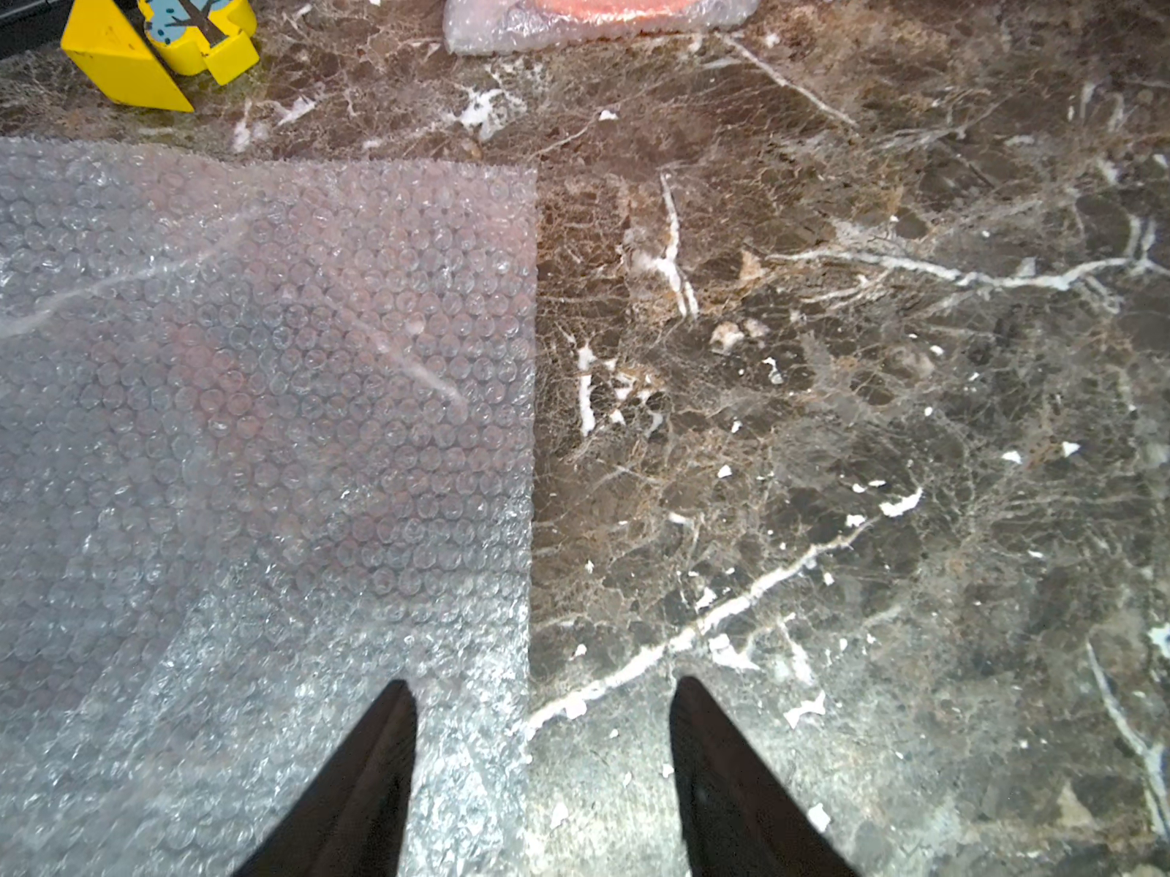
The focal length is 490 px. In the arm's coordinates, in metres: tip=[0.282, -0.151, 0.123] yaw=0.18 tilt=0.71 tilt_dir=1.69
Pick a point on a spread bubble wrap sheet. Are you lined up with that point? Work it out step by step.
Spread bubble wrap sheet: pixel (192, 416)
Spot straight below the gripper: (526, 625)
Offset right in the picture ≈ -0.145 m
Offset up in the picture ≈ 0.080 m
Picture right, in the arm's axes = (cos(yaw), sin(yaw)) = (cos(0.18), sin(0.18)) = (0.984, 0.179)
Picture up, in the arm's axes = (-sin(yaw), cos(yaw)) = (-0.179, 0.984)
Move = offset right × picture right + offset up × picture up = -0.145 × (0.984, 0.179) + 0.080 × (-0.179, 0.984) = (-0.157, 0.053) m
New position = tip + move = (0.282, -0.151) + (-0.157, 0.053) = (0.125, -0.098) m
Distance to move = √((-0.157)² + 0.053²) = 0.166 m
Lined up (within 0.02 m)? 0.166 ≥ 0.02, so no
